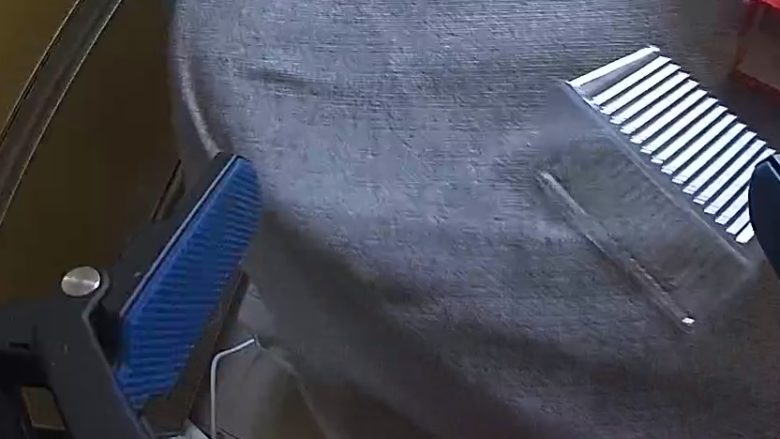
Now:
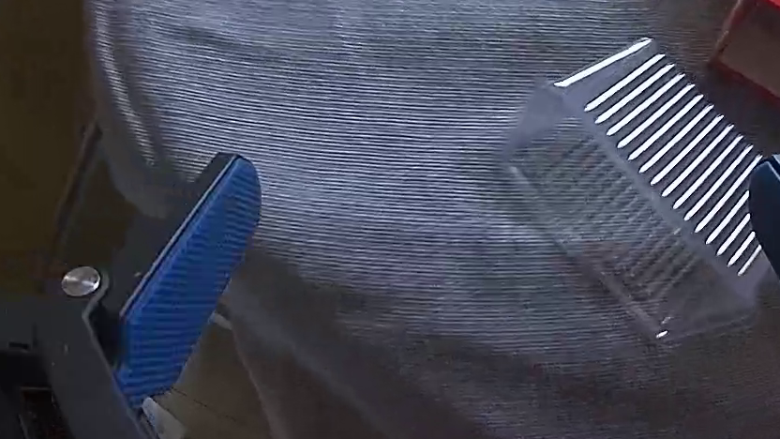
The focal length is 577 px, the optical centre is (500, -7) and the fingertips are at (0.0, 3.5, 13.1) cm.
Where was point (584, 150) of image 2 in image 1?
[613, 157]
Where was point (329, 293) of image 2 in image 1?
[380, 288]
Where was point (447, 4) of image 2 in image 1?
[487, 38]
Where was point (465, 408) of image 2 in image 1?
[504, 395]
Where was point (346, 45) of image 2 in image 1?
[399, 78]
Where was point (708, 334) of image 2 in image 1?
[734, 322]
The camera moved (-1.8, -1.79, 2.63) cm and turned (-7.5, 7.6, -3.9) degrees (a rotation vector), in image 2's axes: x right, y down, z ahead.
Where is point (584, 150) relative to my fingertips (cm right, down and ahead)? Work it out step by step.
In image 1: (613, 157)
Lens distortion: small
With the camera's turn undone = (613, 157) rotated by (7.5, -7.6, 3.9) degrees = (525, 80)
Shift in y = 80 - 150 = -70 px
Pixels from centre = 80 - (-7) = 87 px
Depth = (focal length * move down - pixels from centre * move ahead) / shift = (577 * (-1.79) - 87 * 2.63) / (-70) = (-1032.83 - 228.81) / (-70) = -1261.64 / (-70) = 18.0 cm
Right of the camera = (x - centre x) * depth / focal length = (584 - 500) * 18.0 / 577 = 2.6 cm
Down from the camera = (y - centre y) * depth / focal length = (150 - (-7)) * 18.0 / 577 = 4.9 cm
From the fingertips = (right, down, depth) - fingertips = (2.6, 4.9, 18.0) - (0.0, 3.5, 13.1) = (2.6, 1.4, 4.9) cm
Is that point where the fingertips would close? no
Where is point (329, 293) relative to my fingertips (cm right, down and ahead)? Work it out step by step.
In image 1: (380, 288)
Lens distortion: significant, but it mostly cancels in the depth
With the camera's turn undone = (380, 288) rotated by (7.5, -7.6, 3.9) degrees = (289, 196)
Shift in y = 196 - 293 = -97 px
Pixels from centre = 196 - (-7) = 203 px
Depth = (focal length * move down - pixels from centre * move ahead) / shift = (577 * (-1.79) - 203 * 2.63) / (-97) = (-1032.83 - 533.89) / (-97) = -1566.72 / (-97) = 16.2 cm
Right of the camera: about -5.5 cm
Down from the camera: about 9.7 cm
From the fingertips = (right, down, depth) - fingertips = (-5.5, 9.7, 16.2) - (0.0, 3.5, 13.1) = (-5.5, 6.2, 3.1) cm
Is that point where the fingertips would close? no
